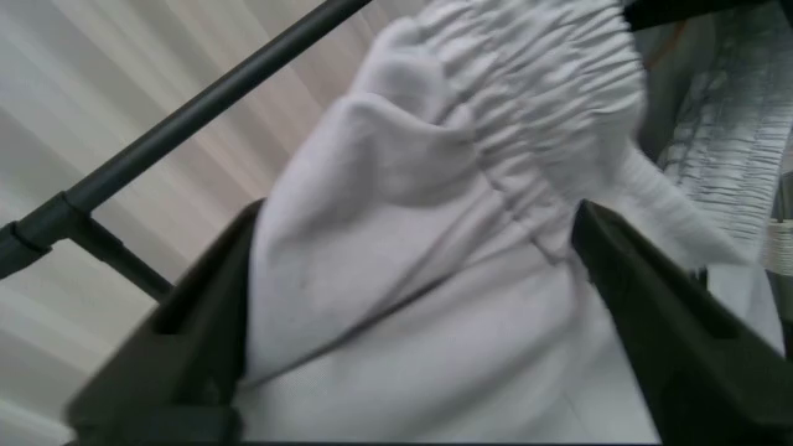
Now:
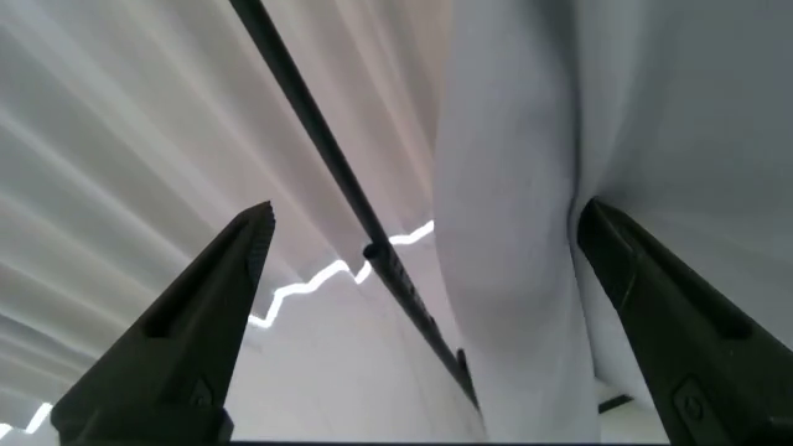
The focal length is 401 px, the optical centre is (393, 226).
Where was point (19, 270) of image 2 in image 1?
out of view
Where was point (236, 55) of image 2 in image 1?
[165, 259]
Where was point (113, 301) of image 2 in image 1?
out of view
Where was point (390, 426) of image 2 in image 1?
out of view
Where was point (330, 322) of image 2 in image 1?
out of view
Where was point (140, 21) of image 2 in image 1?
[70, 258]
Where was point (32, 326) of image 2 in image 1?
out of view
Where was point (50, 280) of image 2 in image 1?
out of view
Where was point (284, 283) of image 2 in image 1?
out of view
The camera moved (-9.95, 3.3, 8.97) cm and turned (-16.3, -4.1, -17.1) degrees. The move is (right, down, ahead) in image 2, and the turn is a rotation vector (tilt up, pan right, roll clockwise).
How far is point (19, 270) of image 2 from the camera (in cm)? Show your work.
Same point in image 1: out of view, so can't triangulate
Depth by eye ~ 109.0 cm
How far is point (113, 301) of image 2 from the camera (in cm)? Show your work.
Same point in image 1: out of view, so can't triangulate
Depth by eye ~ 125.4 cm
